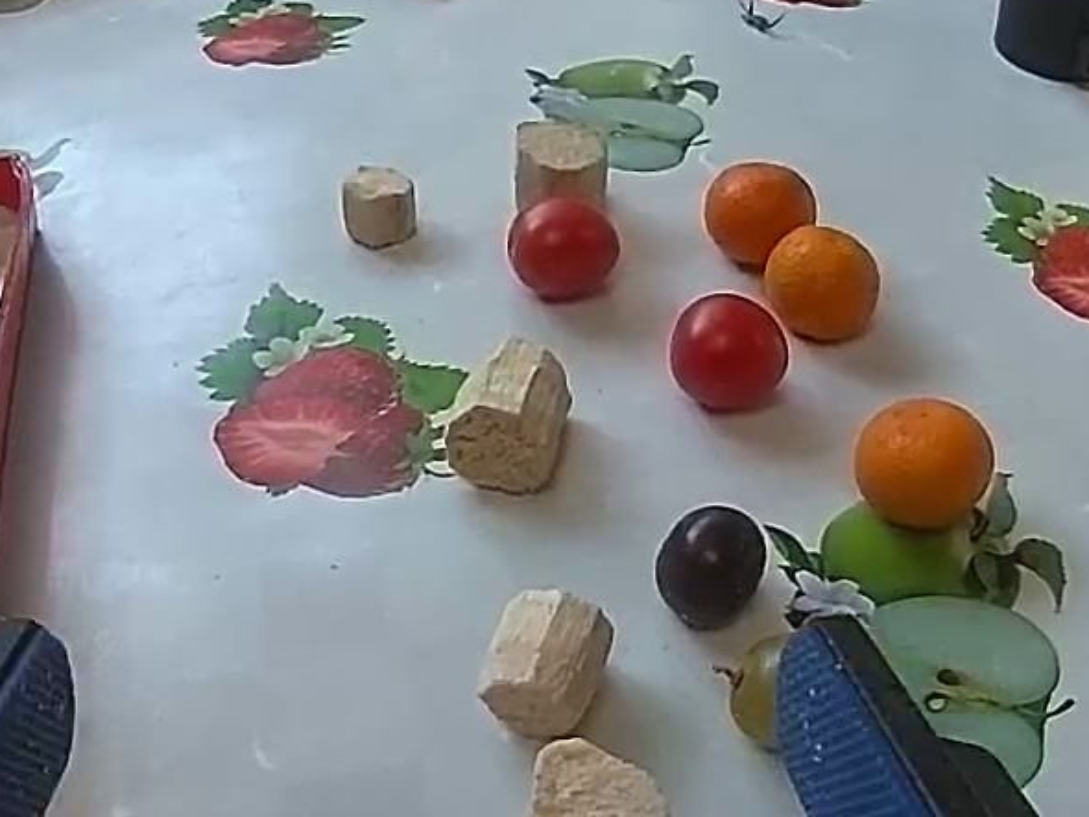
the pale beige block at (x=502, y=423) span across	1 inch
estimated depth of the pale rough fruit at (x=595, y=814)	8 inches
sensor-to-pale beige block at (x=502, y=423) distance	11 inches
